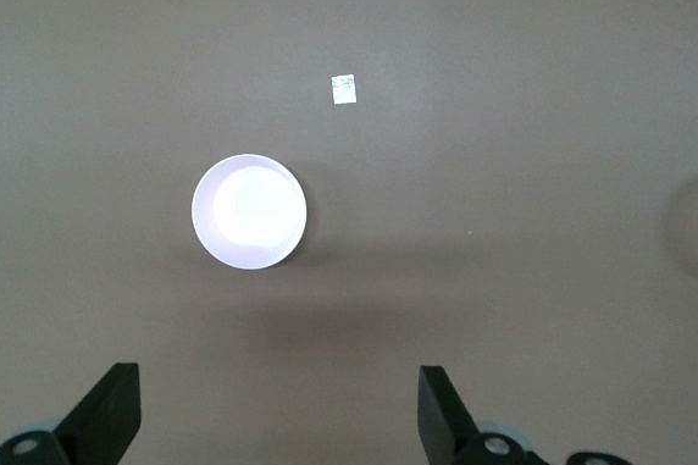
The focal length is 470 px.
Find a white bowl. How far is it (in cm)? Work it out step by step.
Location: (249, 209)
Edge pixels: (248, 154), (248, 269)
Size in the image = 269 - 154 = 115 px
Physical size: about 12.2 cm
Depth = focal length * physical size / size in the image = 470 * 12.2 / 115 = 49.9 cm
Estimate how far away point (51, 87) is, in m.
0.534
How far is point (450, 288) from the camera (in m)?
0.528
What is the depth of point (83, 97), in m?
0.533
